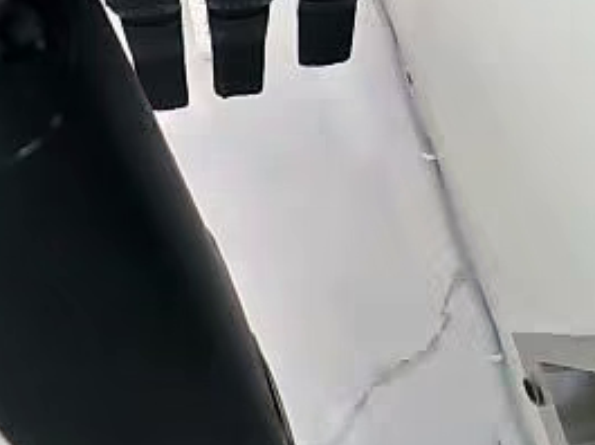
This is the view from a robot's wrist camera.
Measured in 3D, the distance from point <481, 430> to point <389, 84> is 36 cm.
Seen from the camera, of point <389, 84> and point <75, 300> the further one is point <389, 84>.
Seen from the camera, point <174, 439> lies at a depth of 7 cm.
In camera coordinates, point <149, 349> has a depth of 7 cm.
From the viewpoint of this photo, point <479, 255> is 75 cm away.
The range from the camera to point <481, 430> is 73 cm.
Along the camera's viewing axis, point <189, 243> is 7 cm out.
